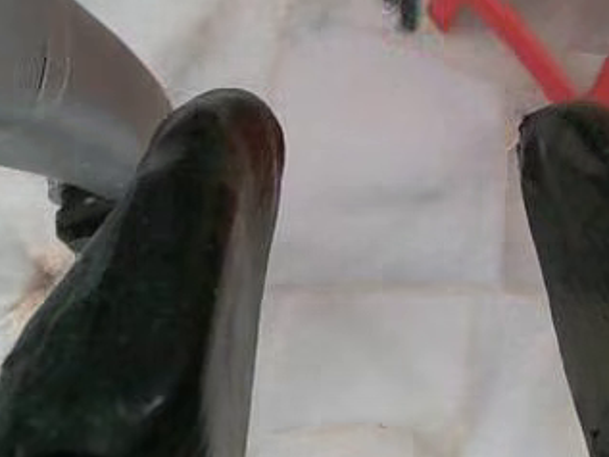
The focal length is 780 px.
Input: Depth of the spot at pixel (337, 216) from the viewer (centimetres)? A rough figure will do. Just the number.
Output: 92
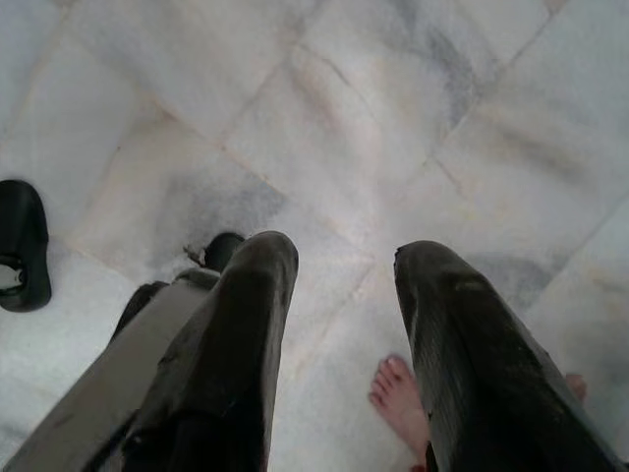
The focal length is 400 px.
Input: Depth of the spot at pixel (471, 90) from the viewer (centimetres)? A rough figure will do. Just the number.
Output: 67
